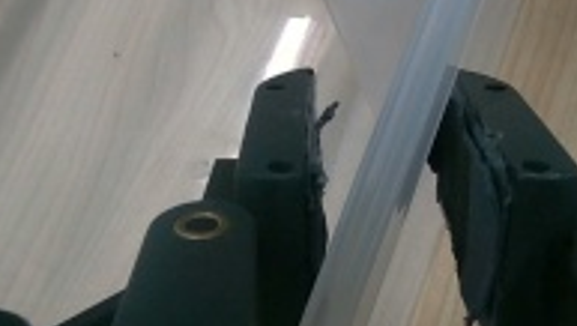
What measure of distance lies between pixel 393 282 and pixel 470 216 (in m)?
0.084

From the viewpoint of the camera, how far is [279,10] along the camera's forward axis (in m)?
0.202

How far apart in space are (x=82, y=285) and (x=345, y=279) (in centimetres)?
12.7

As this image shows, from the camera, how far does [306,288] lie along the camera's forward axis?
3.32 inches

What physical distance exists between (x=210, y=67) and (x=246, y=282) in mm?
142

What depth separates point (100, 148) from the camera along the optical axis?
204mm

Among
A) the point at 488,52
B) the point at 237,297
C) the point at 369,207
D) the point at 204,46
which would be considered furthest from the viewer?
the point at 204,46

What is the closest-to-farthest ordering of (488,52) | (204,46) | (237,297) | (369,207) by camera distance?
(237,297) → (369,207) → (488,52) → (204,46)

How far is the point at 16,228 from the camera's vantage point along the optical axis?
0.204 metres

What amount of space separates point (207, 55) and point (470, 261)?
13.5cm

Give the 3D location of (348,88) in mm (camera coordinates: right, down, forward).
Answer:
(18, -22, 188)

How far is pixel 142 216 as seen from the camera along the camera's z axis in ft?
0.636

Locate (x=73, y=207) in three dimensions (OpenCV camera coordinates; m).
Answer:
(-0.064, 0.013, 0.201)

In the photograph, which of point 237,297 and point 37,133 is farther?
point 37,133

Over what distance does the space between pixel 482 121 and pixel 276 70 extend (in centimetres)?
11.3

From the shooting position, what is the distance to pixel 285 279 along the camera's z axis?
0.083 m

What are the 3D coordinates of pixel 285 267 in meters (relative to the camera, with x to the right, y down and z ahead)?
(0.000, 0.013, 0.083)

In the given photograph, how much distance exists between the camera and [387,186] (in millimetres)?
87

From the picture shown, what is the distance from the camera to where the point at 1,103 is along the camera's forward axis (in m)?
0.219

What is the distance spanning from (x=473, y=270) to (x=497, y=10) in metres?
0.118

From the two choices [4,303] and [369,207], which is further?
[4,303]

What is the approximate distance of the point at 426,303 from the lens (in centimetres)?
16.5

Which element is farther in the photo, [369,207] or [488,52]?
[488,52]
